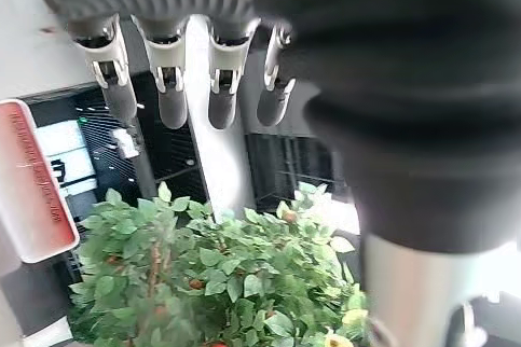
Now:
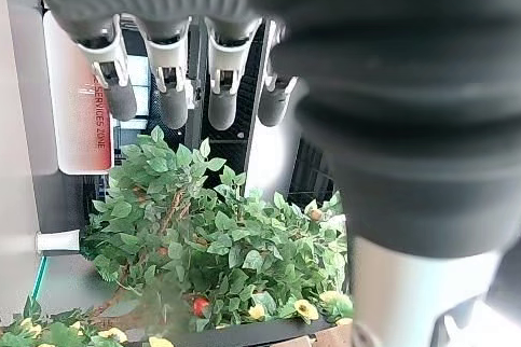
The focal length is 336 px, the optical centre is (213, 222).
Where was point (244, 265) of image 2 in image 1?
[246, 293]
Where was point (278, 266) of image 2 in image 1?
[277, 281]
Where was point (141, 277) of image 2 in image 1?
[149, 346]
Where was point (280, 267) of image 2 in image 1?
[280, 281]
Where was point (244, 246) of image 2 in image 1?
[238, 274]
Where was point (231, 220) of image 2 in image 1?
[216, 252]
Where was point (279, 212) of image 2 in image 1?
[257, 226]
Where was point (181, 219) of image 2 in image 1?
[167, 269]
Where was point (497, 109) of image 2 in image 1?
on the gripper
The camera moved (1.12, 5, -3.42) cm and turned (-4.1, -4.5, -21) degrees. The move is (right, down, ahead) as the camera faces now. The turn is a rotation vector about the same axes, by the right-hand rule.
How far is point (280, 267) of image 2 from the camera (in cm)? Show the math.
Same point in image 1: (280, 281)
Lens distortion: small
Without the rotation = (280, 281) rotated by (4.1, 4.5, 21) degrees = (285, 283)
Parallax in y = 283 - 267 = 16 px
Pixels from centre = 283 - 222 = 61 px
Depth = (focal length * move down - pixels from centre * move ahead) / parallax = (336 * 5 - 61 * (-3.42)) / 16 = (1680 - (-208.62)) / 16 = 1888.62 / 16 = 118.0 cm
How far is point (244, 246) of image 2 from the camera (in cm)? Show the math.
Same point in image 1: (238, 274)
Lens distortion: small
Without the rotation = (238, 274) rotated by (4.1, 4.5, 21) degrees = (248, 261)
Parallax in y = 261 - 246 = 15 px
Pixels from centre = 261 - 222 = 39 px
Depth = (focal length * move down - pixels from centre * move ahead) / parallax = (336 * 5 - 39 * (-3.42)) / 15 = (1680 - (-133.38)) / 15 = 1813.38 / 15 = 120.9 cm
